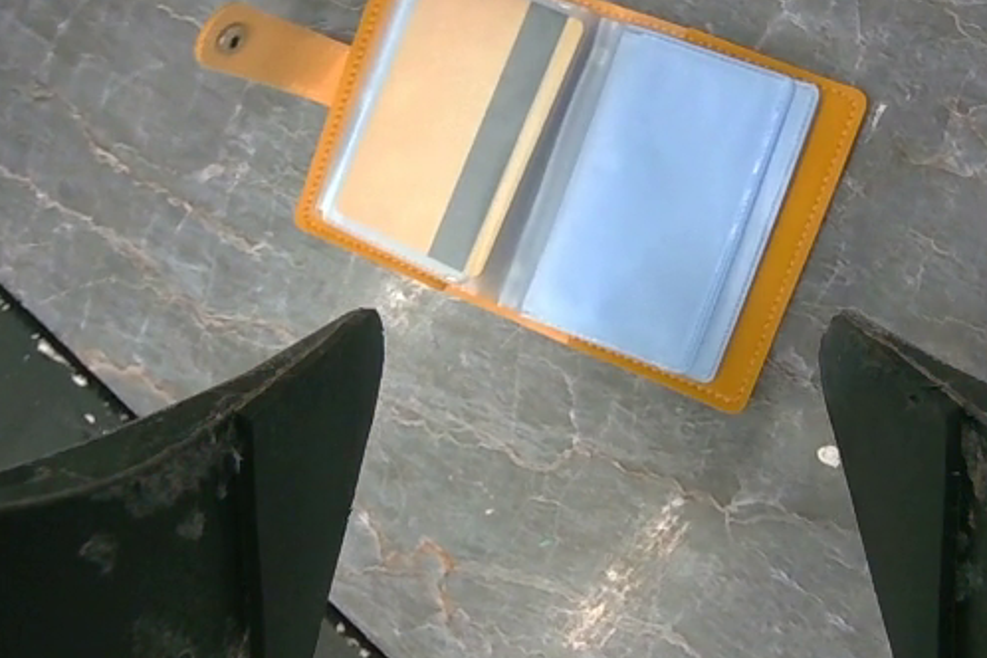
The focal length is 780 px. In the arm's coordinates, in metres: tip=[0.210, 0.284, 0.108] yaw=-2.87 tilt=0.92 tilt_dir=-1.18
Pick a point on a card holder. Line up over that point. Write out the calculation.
Card holder: at (579, 165)
Where the gripper would land: (644, 303)
Offset right in the image ≈ -0.019 m
Offset up in the image ≈ 0.043 m
Image right, in the arm's axes = (cos(yaw), sin(yaw)) = (cos(-2.87), sin(-2.87)) = (-0.963, -0.268)
Image up, in the arm's axes = (-sin(yaw), cos(yaw)) = (0.268, -0.963)
Move = offset right · image right + offset up · image up = -0.019 · (-0.963, -0.268) + 0.043 · (0.268, -0.963) = (0.030, -0.036) m
Target = tip + move = (0.210, 0.284) + (0.030, -0.036) = (0.240, 0.248) m
Length of the move = √(0.030² + (-0.036)²) = 0.047 m
Lined up before the move (within 0.02 m)? 0.047 ≥ 0.02, so no
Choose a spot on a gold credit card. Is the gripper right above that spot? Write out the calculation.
Gold credit card: at (474, 76)
Where the gripper would land: (644, 303)
Offset right in the image ≈ -0.052 m
Offset up in the image ≈ 0.071 m
Image right, in the arm's axes = (cos(yaw), sin(yaw)) = (cos(-2.87), sin(-2.87)) = (-0.963, -0.268)
Image up, in the arm's axes = (-sin(yaw), cos(yaw)) = (0.268, -0.963)
Move = offset right · image right + offset up · image up = -0.052 · (-0.963, -0.268) + 0.071 · (0.268, -0.963) = (0.069, -0.054) m
Target = tip + move = (0.210, 0.284) + (0.069, -0.054) = (0.279, 0.230) m
Length of the move = √(0.069² + (-0.054)²) = 0.088 m
Lined up (within 0.02 m)? 0.088 ≥ 0.02, so no
